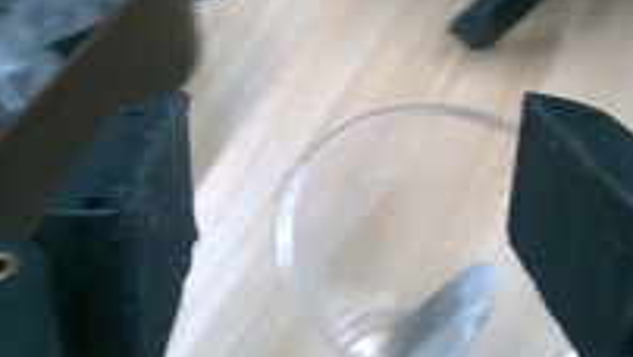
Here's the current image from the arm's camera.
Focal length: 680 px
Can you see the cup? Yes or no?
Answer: Yes
